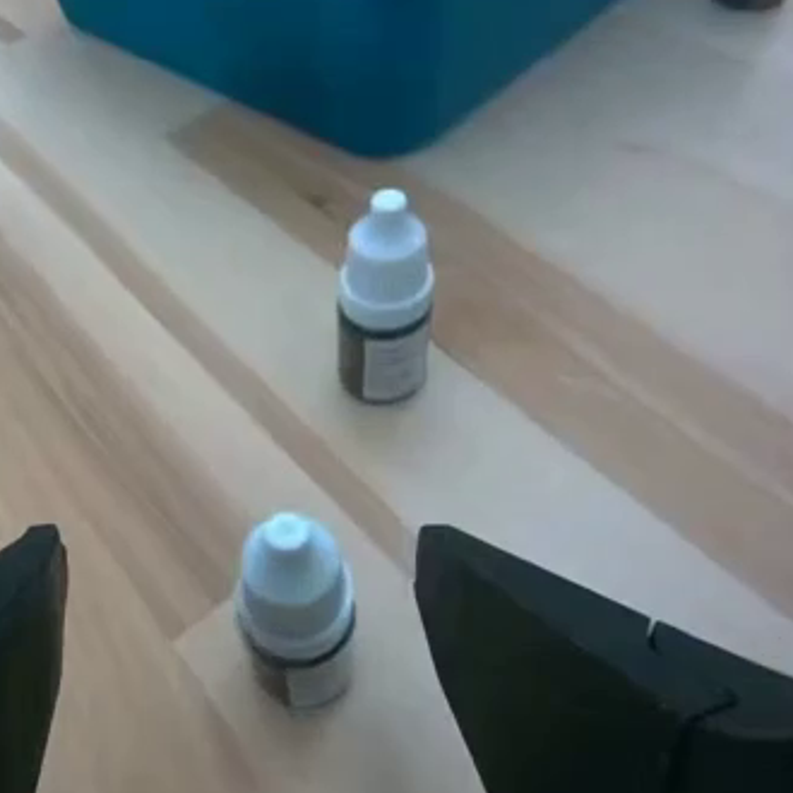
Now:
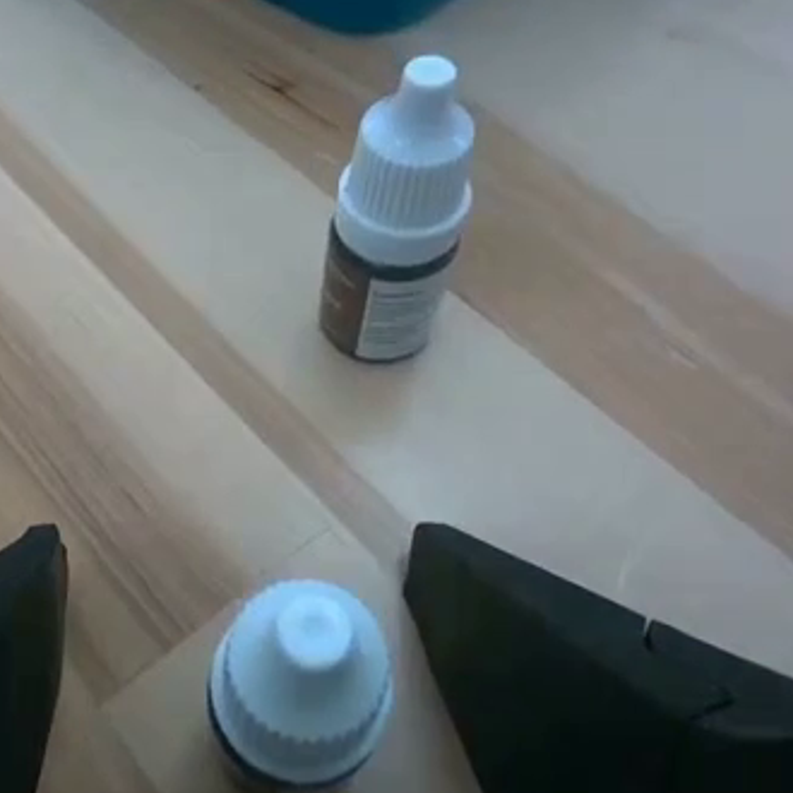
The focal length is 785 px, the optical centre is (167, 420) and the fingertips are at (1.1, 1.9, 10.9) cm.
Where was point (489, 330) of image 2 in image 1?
[466, 377]
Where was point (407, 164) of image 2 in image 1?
[380, 258]
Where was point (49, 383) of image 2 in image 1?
[135, 418]
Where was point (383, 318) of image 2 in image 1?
[378, 368]
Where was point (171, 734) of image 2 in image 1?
[222, 663]
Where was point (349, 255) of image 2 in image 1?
[349, 322]
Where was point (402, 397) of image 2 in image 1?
[400, 429]
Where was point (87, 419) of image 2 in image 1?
[162, 443]
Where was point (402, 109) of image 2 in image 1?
[375, 223]
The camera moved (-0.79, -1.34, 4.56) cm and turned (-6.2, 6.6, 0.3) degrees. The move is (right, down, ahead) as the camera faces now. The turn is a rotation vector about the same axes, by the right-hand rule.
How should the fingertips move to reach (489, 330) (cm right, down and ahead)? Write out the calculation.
In image 1: (466, 377)
Lens distortion: small
With the camera's turn undone = (466, 377) rotated by (6.2, -6.6, -0.3) degrees = (369, 293)
Disparity in x = 369 - 489 = -120 px
Pixels from centre = 369 - 167 = 202 px
Depth = (focal length * move right - pixels from centre * move ahead) / disparity = (785 * (-0.79) - 202 * 4.56) / (-120) = (-620.15 - 921.12) / (-120) = -1541.27 / (-120) = 12.8 cm
Right of the camera = (x - centre x) * depth / focal length = (489 - 167) * 12.8 / 785 = 5.3 cm
Down from the camera = (y - centre y) * depth / focal length = (330 - 420) * 12.8 / 785 = -1.5 cm
Offset = (right, down, depth) - fingertips = (5.3, -1.5, 12.8) - (1.1, 1.9, 10.9) = (4.2, -3.4, 1.9) cm
Between the fingers? no
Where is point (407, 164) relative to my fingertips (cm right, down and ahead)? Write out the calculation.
In image 1: (380, 258)
Lens distortion: small
With the camera's turn undone = (380, 258) rotated by (6.2, -6.6, -0.3) degrees = (289, 171)
Disparity in x = 289 - 407 = -118 px
Pixels from centre = 289 - 167 = 122 px
Depth = (focal length * move right - pixels from centre * move ahead) / disparity = (785 * (-0.79) - 122 * 4.56) / (-118) = (-620.15 - 556.32) / (-118) = -1176.47 / (-118) = 10.0 cm
Right of the camera = (x - centre x) * depth / focal length = (407 - 167) * 10.0 / 785 = 3.1 cm
Down from the camera = (y - centre y) * depth / focal length = (164 - 420) * 10.0 / 785 = -3.3 cm
Offset = (right, down, depth) - fingertips = (3.1, -3.3, 10.0) - (1.1, 1.9, 10.9) = (2.0, -5.2, -0.9) cm
Between the fingers? no
